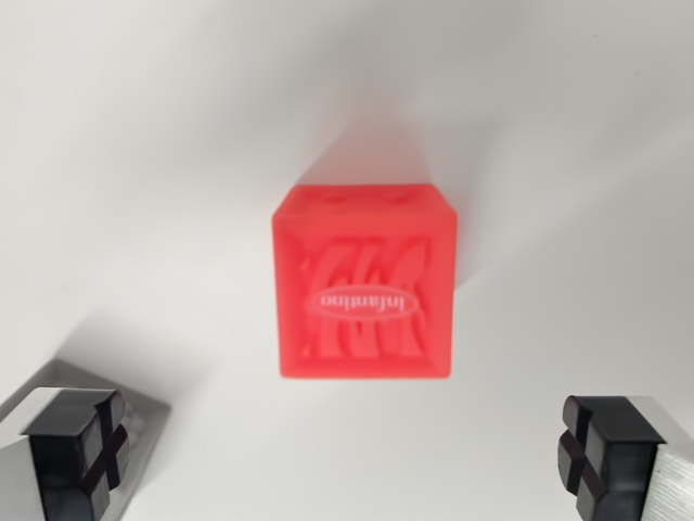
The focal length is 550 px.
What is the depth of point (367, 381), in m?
0.232
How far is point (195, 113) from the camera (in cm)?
19.8
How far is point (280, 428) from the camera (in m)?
0.239
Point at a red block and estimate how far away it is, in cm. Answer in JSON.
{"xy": [364, 254], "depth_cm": 16.3}
